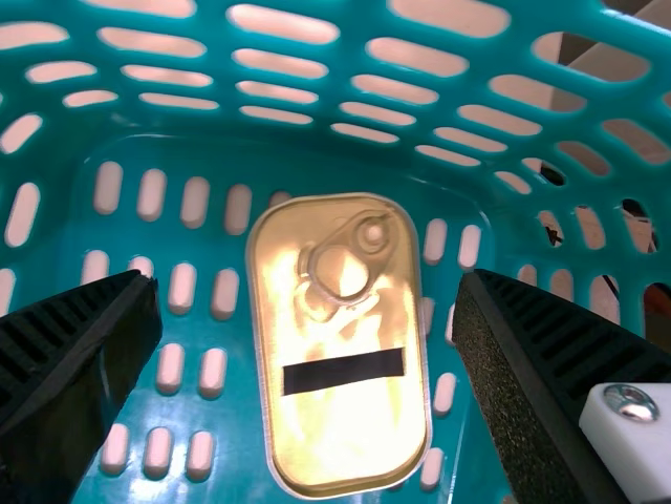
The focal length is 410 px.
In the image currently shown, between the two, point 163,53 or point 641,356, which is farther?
point 163,53

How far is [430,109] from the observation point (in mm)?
129

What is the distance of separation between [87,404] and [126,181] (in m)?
0.113

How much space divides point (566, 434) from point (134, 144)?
0.174 metres

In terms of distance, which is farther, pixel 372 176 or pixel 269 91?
pixel 372 176

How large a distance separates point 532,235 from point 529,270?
0.68 inches

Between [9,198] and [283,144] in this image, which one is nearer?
[9,198]

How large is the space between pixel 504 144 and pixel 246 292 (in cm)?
11.8

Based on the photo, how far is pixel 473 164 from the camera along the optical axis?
0.163m

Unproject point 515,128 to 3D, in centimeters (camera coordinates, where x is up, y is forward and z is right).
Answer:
(3.7, 12.9, 5.7)

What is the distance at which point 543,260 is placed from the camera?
171 mm

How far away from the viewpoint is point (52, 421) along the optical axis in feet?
0.228

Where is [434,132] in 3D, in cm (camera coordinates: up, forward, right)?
(4.0, 14.4, 3.5)

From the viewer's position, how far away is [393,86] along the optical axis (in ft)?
0.401

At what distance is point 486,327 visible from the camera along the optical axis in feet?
0.310

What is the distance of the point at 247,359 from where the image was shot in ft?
0.592

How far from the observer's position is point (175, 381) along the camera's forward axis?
6.91 inches

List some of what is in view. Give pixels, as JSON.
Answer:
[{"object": "tin", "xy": [341, 421]}]
